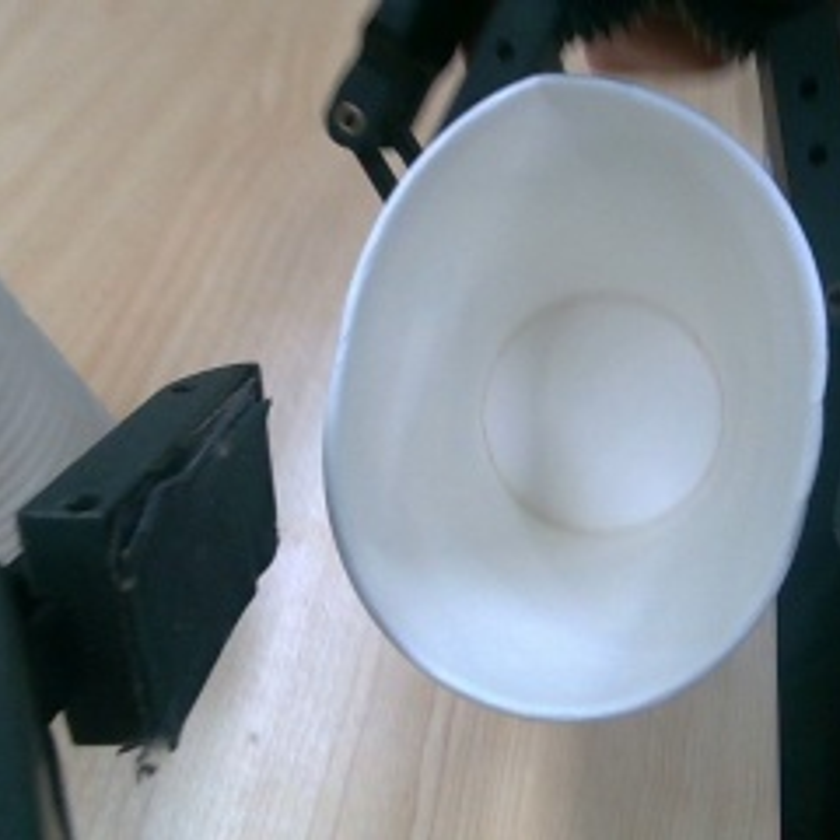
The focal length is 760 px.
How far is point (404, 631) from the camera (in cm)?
10.8
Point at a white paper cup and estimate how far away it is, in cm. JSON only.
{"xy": [579, 379], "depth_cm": 12.9}
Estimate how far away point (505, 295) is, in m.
0.122
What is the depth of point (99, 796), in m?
0.191
